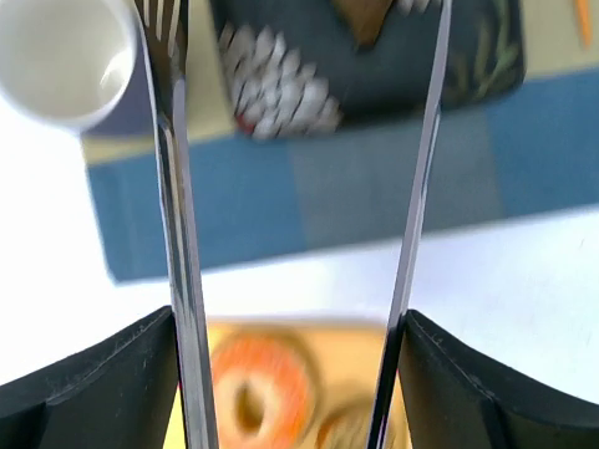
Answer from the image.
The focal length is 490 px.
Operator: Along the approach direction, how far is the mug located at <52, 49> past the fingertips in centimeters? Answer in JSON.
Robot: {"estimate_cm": 18.3}
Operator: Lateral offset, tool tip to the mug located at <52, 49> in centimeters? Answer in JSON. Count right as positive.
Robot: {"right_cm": -14.0}
